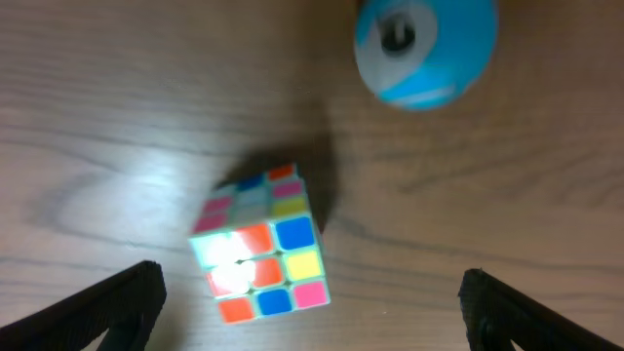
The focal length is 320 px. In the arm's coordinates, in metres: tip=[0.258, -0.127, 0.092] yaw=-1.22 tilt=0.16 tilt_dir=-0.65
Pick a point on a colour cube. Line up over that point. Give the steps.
Colour cube: pixel (254, 240)
Going straight down, the gripper lands at: (295, 217)
Error right in the picture ≈ -0.018 m
Error up in the picture ≈ -0.011 m
Picture right, in the arm's axes = (cos(yaw), sin(yaw)) = (cos(-1.22), sin(-1.22)) = (0.344, -0.939)
Picture up, in the arm's axes = (-sin(yaw), cos(yaw)) = (0.939, 0.344)
Move = error right * picture right + error up * picture up = -0.018 * (0.344, -0.939) + (-0.011) * (0.939, 0.344) = (-0.017, 0.013) m
Goal = tip + move = (0.258, -0.127) + (-0.017, 0.013) = (0.241, -0.114) m
Distance to move = sqrt((-0.017)^2 + 0.013^2) = 0.021 m
Lined up before the move (within 0.02 m)? 0.021 >= 0.02, so no
